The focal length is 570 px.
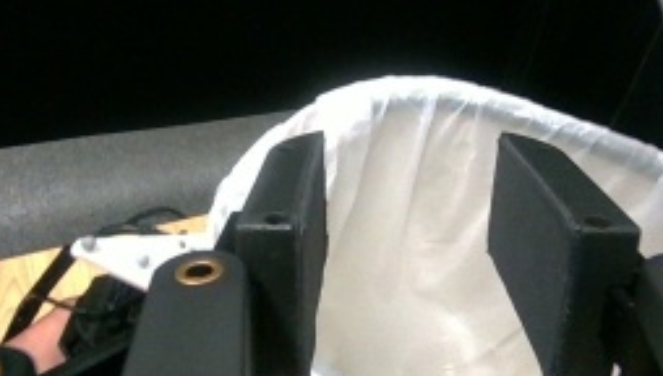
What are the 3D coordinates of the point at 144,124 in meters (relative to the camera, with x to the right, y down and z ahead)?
(-0.434, -0.151, 1.336)

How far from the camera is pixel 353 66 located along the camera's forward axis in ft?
4.60

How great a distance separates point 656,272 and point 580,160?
216mm

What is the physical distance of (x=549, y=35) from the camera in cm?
147.5

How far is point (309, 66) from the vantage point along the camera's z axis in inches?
53.68

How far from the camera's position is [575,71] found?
1.49m

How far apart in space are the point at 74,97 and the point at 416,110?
1131 mm

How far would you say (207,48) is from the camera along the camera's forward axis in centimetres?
124.5

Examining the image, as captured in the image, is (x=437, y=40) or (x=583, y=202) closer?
(x=583, y=202)

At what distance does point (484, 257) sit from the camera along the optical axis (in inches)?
12.76

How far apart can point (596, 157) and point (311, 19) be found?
1091 mm

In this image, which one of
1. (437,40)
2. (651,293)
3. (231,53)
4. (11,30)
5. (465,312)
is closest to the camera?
(651,293)

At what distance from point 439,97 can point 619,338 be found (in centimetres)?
21.7

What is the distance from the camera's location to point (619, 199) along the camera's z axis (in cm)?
26.3

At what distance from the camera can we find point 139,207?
128.3 cm

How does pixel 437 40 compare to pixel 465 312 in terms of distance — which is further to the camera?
pixel 437 40

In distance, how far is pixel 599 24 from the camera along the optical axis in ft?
4.63

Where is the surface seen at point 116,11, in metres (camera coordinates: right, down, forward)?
(-0.427, -0.351, 1.124)

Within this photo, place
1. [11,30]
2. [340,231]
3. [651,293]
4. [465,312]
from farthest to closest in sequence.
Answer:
[11,30], [465,312], [340,231], [651,293]

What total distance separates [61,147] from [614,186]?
1.44 metres

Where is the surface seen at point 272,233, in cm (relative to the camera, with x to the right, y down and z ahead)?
(-0.7, 0.6, 7.3)

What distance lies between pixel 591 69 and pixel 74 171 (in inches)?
52.44

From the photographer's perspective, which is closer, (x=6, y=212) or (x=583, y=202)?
(x=583, y=202)
